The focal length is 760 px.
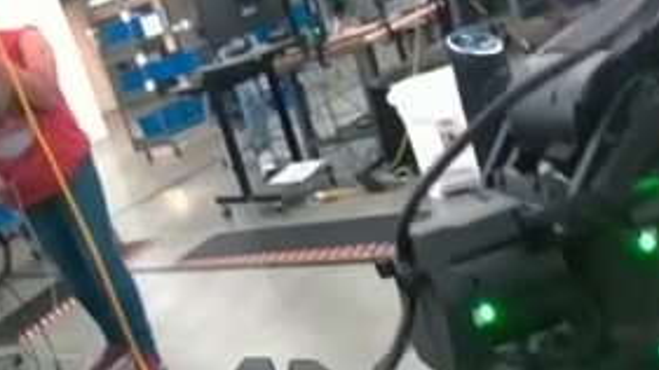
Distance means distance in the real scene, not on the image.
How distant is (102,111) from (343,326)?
141.49 inches

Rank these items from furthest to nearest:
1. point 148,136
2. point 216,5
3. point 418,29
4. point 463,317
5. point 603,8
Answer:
point 148,136 > point 418,29 > point 216,5 > point 603,8 > point 463,317

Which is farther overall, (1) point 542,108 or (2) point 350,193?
(2) point 350,193

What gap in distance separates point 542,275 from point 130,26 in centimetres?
568.3

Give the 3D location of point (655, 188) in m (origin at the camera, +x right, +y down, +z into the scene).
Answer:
(0.141, 0.003, 0.361)

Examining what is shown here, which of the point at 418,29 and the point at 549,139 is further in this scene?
the point at 418,29

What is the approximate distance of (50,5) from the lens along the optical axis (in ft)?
17.674

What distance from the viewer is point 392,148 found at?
178.83 inches

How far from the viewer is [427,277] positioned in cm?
35.6

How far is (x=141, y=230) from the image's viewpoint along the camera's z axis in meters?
4.944

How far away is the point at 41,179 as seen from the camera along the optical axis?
2.523 metres

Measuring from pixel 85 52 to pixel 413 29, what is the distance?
95.05 inches

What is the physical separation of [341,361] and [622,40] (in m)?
2.360

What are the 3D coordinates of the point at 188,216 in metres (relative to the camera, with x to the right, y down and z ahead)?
(-0.929, 0.207, 4.903)

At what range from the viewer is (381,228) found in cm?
374.7

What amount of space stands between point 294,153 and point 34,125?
2644 mm

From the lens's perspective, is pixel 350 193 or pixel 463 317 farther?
pixel 350 193

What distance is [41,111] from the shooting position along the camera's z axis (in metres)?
2.464

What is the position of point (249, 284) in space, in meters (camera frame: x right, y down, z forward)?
(-0.386, 0.474, 3.574)

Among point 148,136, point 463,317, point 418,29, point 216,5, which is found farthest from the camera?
point 148,136

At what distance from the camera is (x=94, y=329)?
137.12 inches

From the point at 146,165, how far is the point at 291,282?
2.868 metres

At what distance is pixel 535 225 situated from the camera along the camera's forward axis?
365 mm
